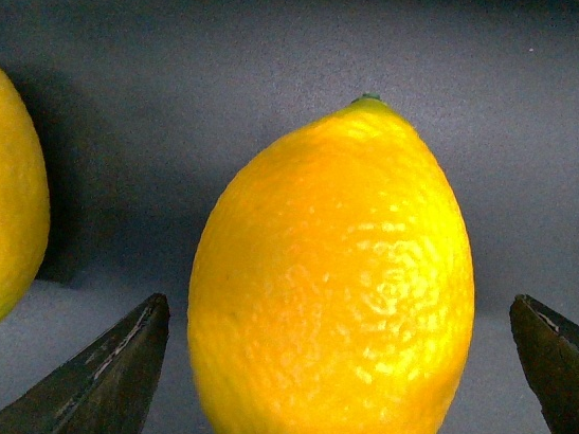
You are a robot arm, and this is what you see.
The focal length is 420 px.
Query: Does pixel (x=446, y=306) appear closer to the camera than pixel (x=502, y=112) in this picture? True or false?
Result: true
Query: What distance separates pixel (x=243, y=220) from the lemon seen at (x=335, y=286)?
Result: around 0.020 m
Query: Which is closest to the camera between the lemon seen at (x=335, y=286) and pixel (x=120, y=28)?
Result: the lemon seen at (x=335, y=286)
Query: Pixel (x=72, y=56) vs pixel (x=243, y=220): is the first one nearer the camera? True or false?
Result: false
